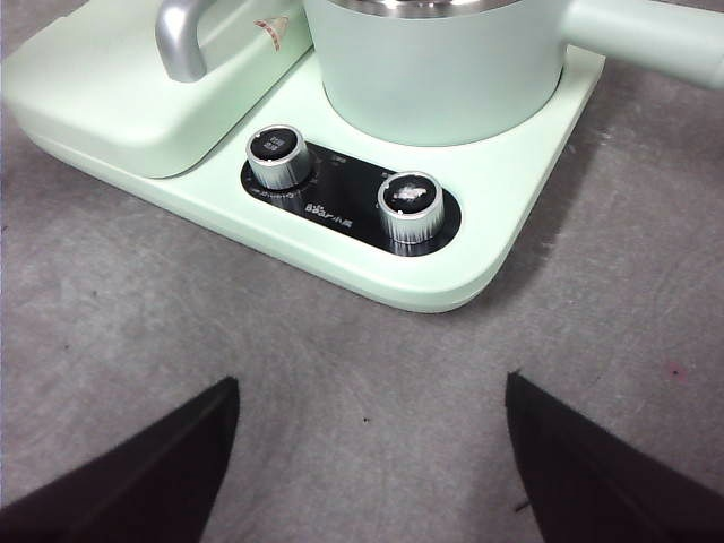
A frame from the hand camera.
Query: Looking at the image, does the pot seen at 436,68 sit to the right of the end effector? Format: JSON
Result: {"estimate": true}
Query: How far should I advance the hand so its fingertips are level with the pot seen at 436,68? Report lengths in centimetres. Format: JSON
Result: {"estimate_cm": 16.9}
